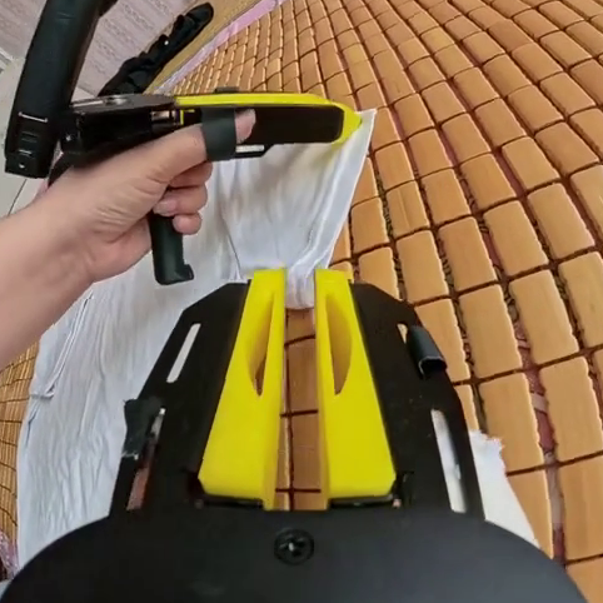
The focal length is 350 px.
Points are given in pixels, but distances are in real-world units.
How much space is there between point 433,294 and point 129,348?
0.868ft

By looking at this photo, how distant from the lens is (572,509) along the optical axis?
3.60 inches

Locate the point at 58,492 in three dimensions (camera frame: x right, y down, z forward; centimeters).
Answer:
(-25.6, 20.8, 29.1)

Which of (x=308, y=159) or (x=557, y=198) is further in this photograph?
(x=308, y=159)

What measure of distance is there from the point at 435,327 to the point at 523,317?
38 mm

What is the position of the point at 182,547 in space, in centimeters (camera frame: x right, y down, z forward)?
(-1.8, 3.9, 4.6)

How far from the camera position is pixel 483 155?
0.164m

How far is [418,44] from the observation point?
0.226 m

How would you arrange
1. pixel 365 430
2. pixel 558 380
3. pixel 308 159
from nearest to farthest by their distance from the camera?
pixel 365 430 < pixel 558 380 < pixel 308 159

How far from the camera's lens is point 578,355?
0.362 feet

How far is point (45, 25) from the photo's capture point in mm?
108

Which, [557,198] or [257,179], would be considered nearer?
[557,198]

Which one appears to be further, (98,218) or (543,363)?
(98,218)

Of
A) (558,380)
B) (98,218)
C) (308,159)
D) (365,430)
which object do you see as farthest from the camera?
(308,159)

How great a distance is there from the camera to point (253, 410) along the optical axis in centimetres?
7.3

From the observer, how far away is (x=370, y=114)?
0.731ft

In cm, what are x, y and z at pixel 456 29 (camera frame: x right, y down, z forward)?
(12.3, -20.9, 20.7)

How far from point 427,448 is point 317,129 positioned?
18.7cm

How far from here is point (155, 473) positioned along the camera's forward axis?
60 millimetres

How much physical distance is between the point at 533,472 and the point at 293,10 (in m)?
0.583

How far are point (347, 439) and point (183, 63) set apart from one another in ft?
2.799

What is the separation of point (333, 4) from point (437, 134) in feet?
1.005

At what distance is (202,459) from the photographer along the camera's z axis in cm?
6.4
